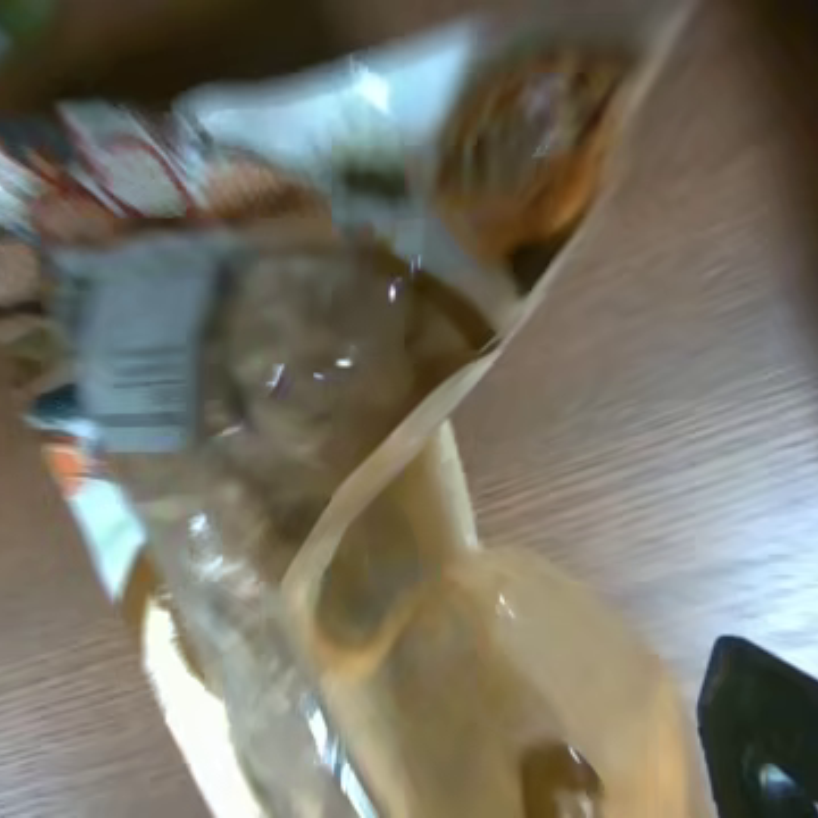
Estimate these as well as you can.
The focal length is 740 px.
The alignment correction needed for the printed snack packet at pixel column 198, row 207 in the tool frame is 2.2 centimetres to the left and 5.0 centimetres up.
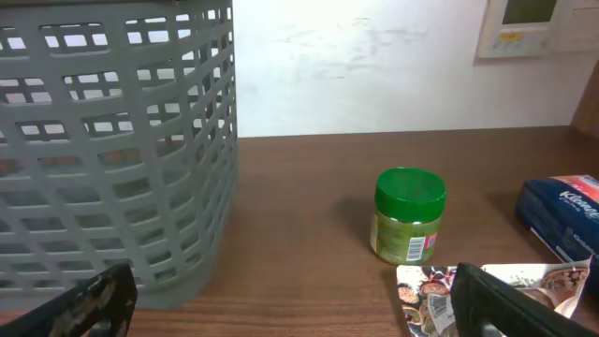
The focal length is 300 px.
The alignment correction needed for the printed snack packet at pixel column 549, row 282 in the tool frame is 18.9 centimetres to the right and 10.1 centimetres down.
